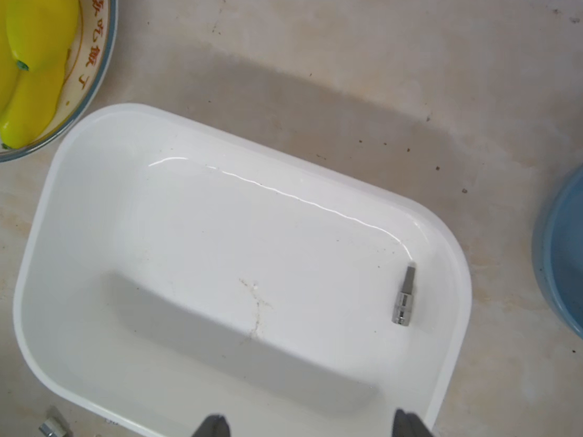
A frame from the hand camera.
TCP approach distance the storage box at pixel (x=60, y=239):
12 centimeters
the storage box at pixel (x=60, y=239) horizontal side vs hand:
Left
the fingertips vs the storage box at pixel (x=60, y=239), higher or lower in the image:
Lower
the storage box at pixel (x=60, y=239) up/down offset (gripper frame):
2 centimeters down
